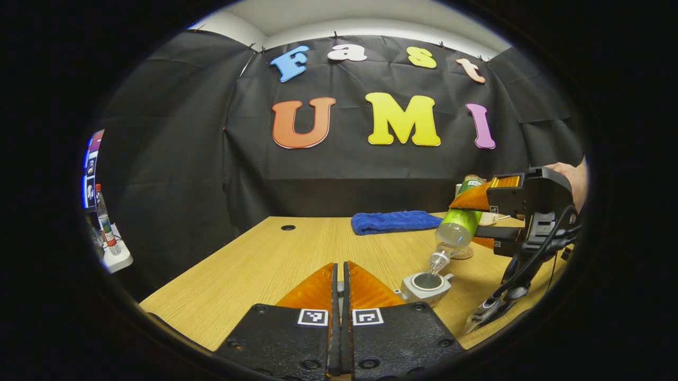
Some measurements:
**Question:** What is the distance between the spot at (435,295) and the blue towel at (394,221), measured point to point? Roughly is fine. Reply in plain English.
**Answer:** In the real scene, the spot at (435,295) and the blue towel at (394,221) are separated by 39 cm, point to point.

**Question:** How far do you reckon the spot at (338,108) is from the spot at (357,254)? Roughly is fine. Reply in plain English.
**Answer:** The direct distance between the spot at (338,108) and the spot at (357,254) works out to 66 cm.

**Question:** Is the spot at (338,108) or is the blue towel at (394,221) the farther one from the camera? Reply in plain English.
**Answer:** Comparing the spot at (338,108) with the blue towel at (394,221), the object at greater depth is the spot at (338,108).

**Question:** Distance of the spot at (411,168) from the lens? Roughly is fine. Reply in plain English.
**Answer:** Seen from the camera, the spot at (411,168) lies at a depth of 64 cm.

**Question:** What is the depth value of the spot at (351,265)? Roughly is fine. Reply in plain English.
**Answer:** The camera sees the spot at (351,265) at a depth of 14 cm.

